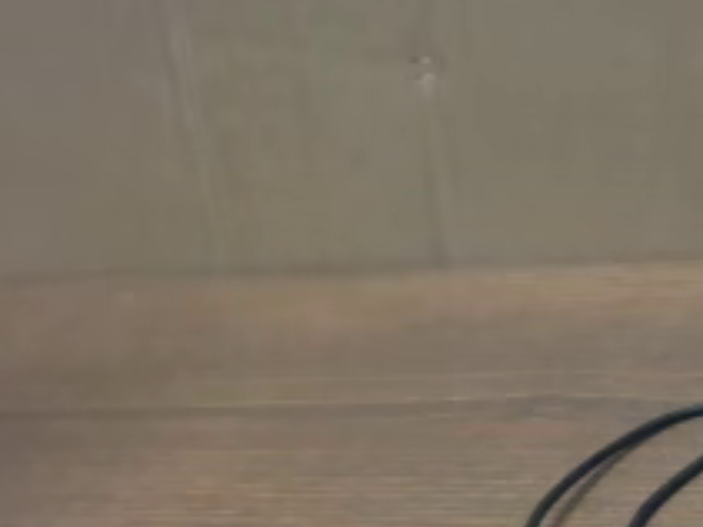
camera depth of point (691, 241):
606 millimeters.
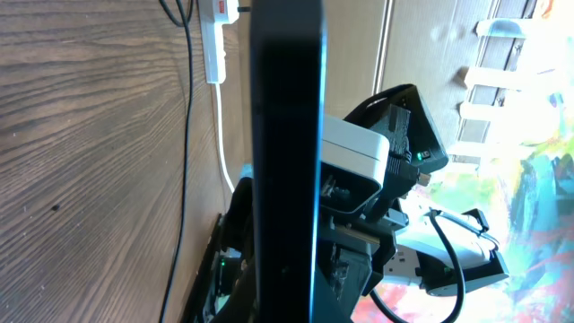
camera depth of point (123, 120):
258 millimeters.
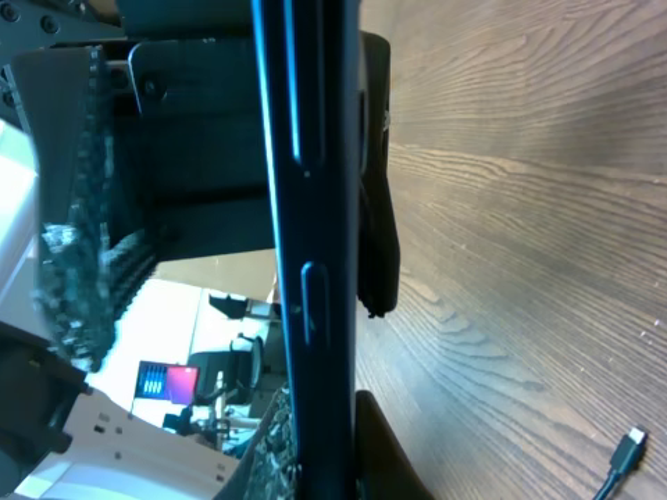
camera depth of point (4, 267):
234 millimeters.
